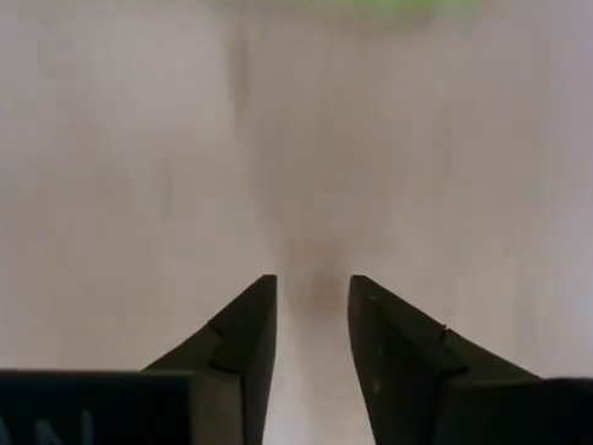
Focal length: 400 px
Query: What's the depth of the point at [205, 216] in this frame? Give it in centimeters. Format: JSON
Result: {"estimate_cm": 14.7}
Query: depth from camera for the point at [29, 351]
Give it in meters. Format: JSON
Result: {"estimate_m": 0.161}
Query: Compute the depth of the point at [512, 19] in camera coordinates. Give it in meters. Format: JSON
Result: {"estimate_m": 0.131}
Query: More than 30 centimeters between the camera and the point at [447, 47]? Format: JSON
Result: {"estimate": false}
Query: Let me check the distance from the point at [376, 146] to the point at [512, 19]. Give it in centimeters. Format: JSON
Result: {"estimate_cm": 5.8}
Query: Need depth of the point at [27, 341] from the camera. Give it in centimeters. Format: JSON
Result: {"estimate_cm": 15.9}
